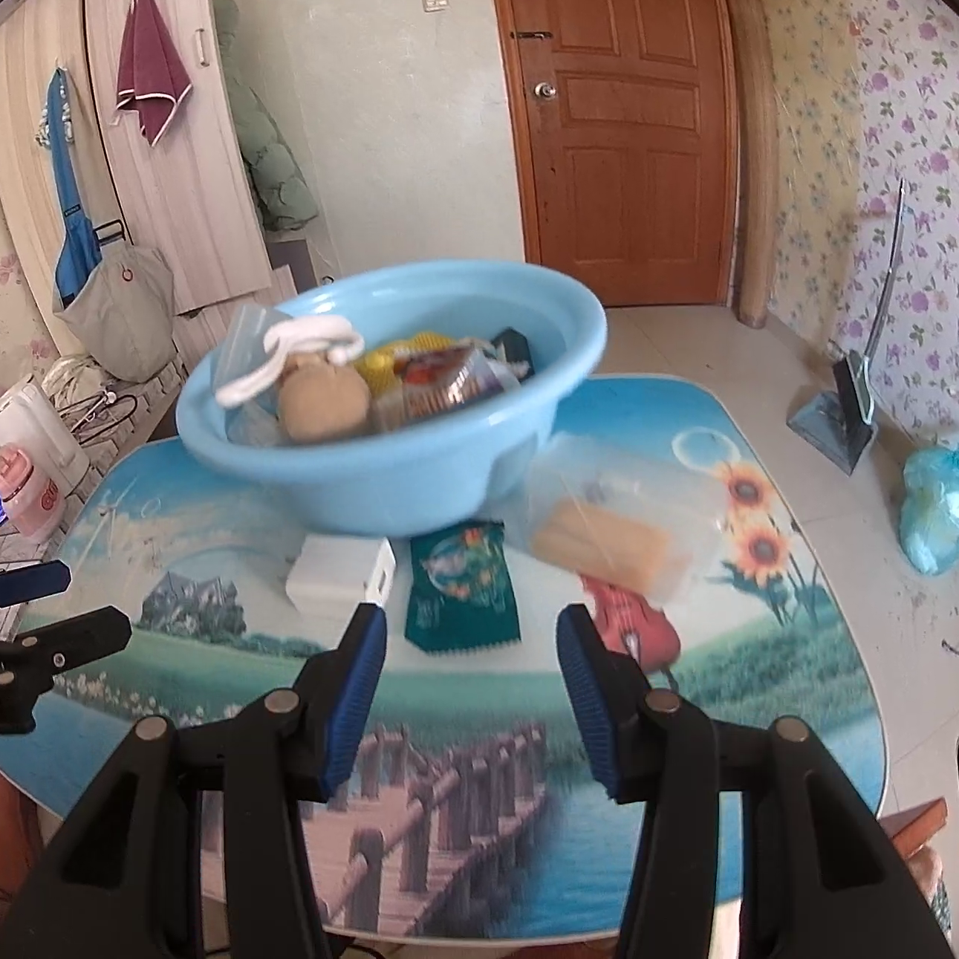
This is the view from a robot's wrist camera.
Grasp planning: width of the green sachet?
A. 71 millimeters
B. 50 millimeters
B.
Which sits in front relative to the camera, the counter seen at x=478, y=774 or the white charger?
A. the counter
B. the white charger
A.
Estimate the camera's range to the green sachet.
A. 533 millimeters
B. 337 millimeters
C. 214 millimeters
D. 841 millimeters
C.
